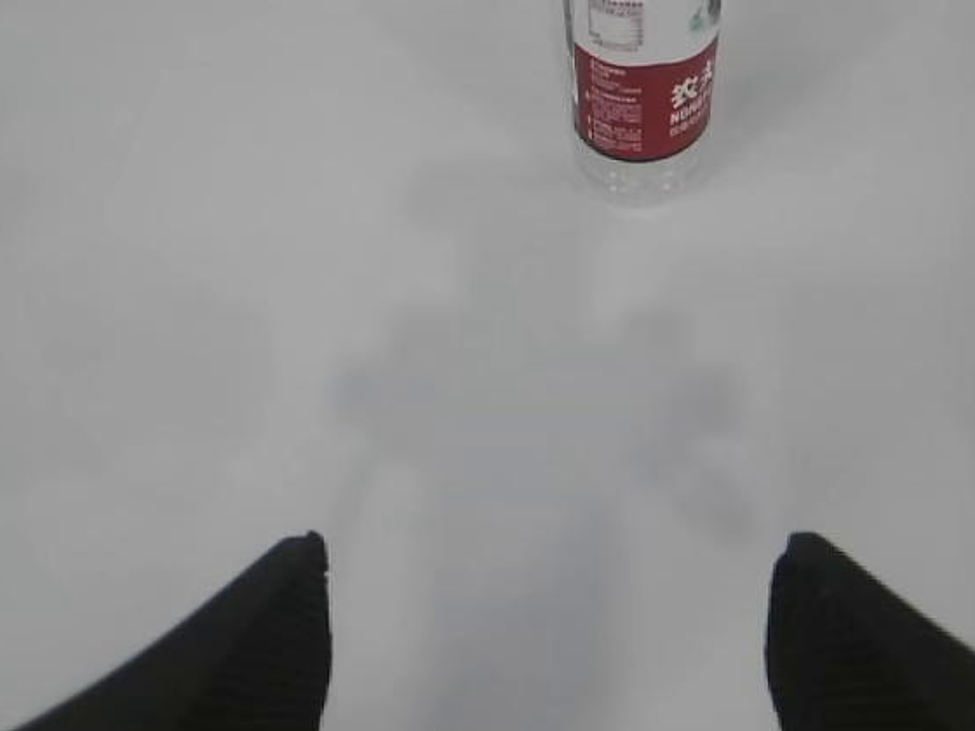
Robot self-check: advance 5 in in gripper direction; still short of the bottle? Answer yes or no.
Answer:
yes
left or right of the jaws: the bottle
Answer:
right
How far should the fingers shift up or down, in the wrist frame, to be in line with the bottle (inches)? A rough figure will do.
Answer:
2 up
